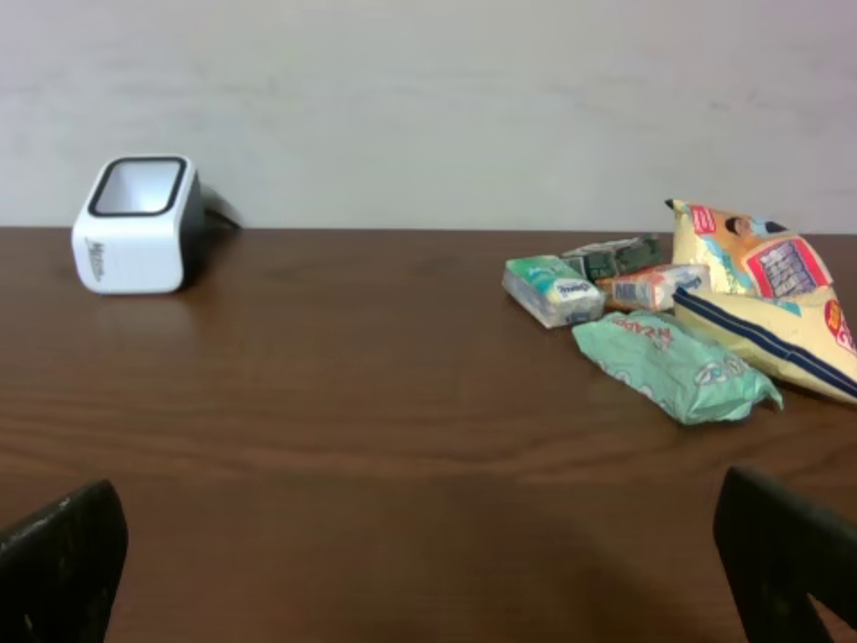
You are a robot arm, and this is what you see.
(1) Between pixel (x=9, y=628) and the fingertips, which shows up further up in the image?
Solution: the fingertips
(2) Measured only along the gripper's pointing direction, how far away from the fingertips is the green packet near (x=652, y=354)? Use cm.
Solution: 25.5 centimeters
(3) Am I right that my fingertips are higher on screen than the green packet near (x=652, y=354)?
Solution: no
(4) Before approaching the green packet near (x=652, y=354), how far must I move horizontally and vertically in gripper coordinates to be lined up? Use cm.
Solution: 15.2 centimeters to the right, 10.2 centimeters down
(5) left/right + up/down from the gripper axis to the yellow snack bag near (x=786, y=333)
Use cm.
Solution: 22.9 centimeters to the right, 8.3 centimeters down
